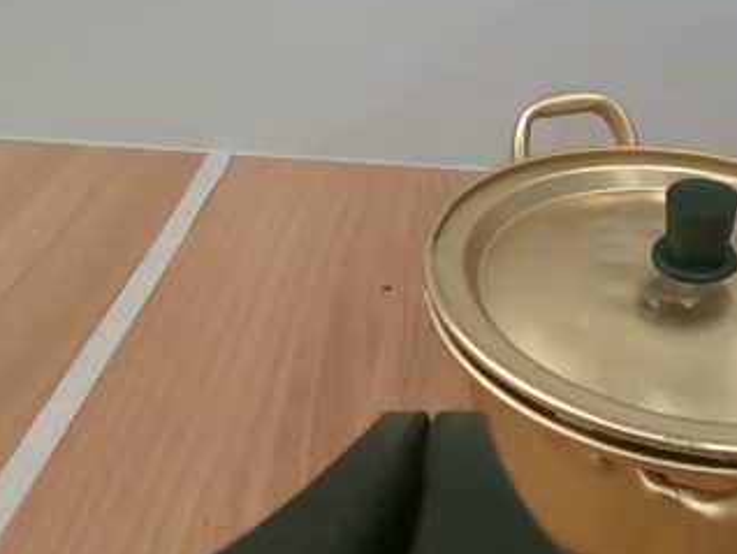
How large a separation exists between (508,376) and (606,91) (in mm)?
262

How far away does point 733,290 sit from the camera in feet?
0.85

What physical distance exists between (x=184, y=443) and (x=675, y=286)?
17.5 cm

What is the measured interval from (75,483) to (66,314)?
96 millimetres

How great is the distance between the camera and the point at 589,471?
0.24 metres

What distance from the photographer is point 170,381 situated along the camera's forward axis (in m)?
0.35

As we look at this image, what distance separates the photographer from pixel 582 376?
0.24m

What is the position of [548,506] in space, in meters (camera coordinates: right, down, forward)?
(0.053, 0.067, 0.264)

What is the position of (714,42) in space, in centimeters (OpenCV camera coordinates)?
(17.4, -11.8, 42.9)

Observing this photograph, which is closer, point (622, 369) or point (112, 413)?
point (622, 369)

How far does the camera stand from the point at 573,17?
17.10 inches

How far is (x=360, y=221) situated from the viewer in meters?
0.45

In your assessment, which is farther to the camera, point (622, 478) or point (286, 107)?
point (286, 107)

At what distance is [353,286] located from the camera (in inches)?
15.89

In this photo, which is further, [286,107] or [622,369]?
[286,107]

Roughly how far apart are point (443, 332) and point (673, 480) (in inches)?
3.01

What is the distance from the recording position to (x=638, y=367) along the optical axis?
23.9 cm

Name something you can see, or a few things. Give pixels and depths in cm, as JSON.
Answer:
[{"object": "pot", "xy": [701, 372], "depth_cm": 23.6}, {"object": "black knob", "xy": [698, 232], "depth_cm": 26.0}]
